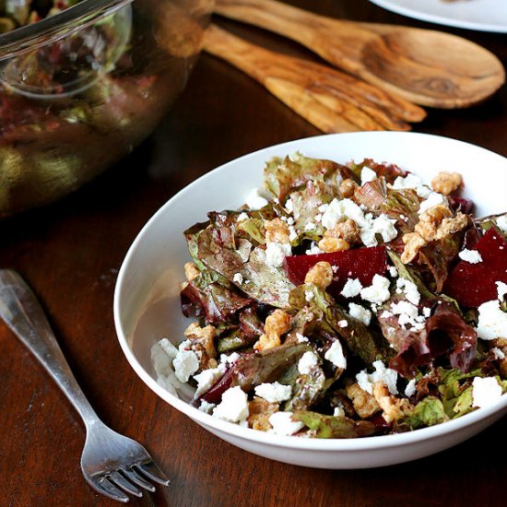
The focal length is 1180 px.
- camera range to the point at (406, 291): 52.5 centimetres
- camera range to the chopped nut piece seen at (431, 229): 54.0 centimetres
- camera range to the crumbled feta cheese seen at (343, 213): 56.2 centimetres
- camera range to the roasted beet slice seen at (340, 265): 53.8 centimetres
